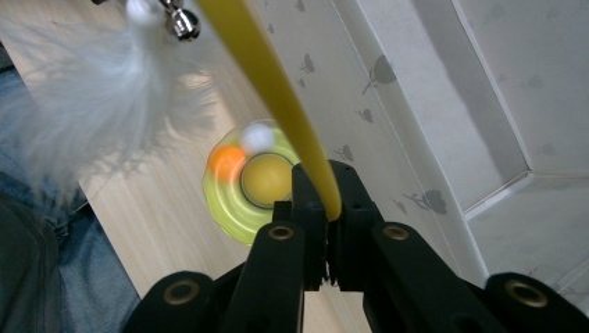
direct distance point (581, 188)–point (78, 225) (millimetres) = 616
point (506, 231) depth value (millimetres) = 341
white feather position in the image = (104, 90)
